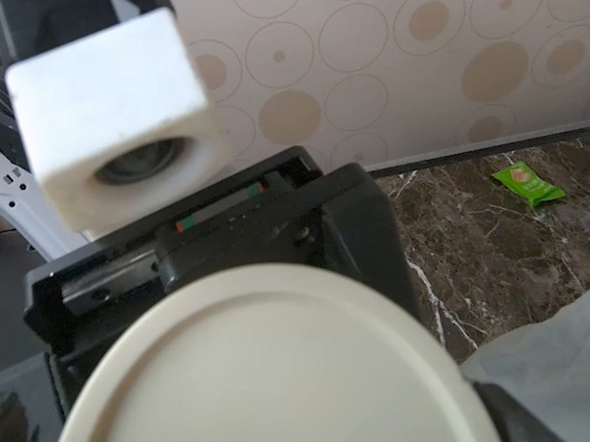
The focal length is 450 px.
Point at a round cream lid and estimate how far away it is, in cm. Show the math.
Location: (277, 424)
Edges: (71, 412), (486, 412)
Size in pixels = 486 - 71 = 415 px
Physical size ≈ 6.9 cm
Distance from the camera = focal length × physical size / size in pixels = 450 × 6.9 / 415 = 7.5 cm
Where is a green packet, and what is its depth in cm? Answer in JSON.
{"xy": [515, 177], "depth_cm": 68.4}
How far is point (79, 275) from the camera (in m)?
0.139
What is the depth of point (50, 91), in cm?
7.1
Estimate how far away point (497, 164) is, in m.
0.721
